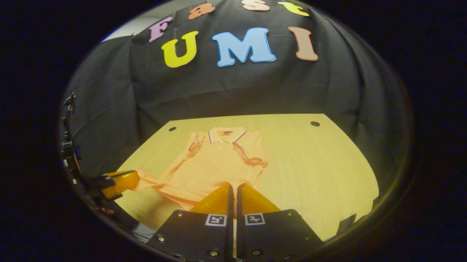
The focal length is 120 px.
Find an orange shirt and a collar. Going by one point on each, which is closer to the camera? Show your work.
Orange shirt: at (221, 157), depth: about 39.2 cm
Collar: at (229, 135), depth: about 50.3 cm
Depths: 39.2 < 50.3
Closer: orange shirt
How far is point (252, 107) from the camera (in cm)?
68.2
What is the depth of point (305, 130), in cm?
45.7
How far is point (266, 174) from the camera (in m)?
0.305
